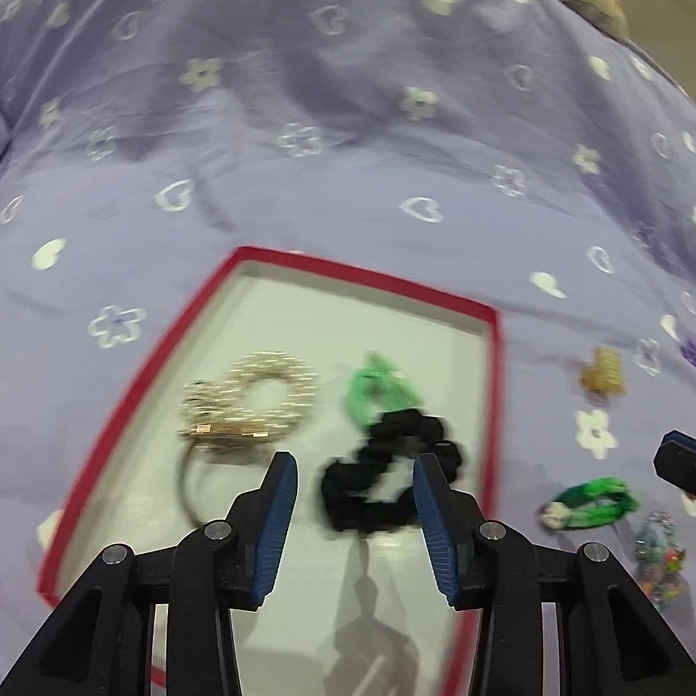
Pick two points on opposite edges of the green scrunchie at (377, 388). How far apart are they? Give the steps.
Actual size ≈ 3.9 cm
Edge pixels: (344, 402), (405, 377)
Apparent size = √((405 - 344)² + (402 - 377)²) = 66 px
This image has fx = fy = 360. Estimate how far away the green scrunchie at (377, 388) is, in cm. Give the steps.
Distance from the camera = focal length · actual size / apparent size = 360 · 3.9 / 66 = 21.3 cm
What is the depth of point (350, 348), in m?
0.25
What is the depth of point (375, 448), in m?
0.18
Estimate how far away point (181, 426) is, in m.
0.20
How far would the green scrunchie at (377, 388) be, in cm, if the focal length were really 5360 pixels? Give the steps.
Distance from the camera = focal length · actual size / apparent size = 5360 · 3.9 / 66 = 316.7 cm
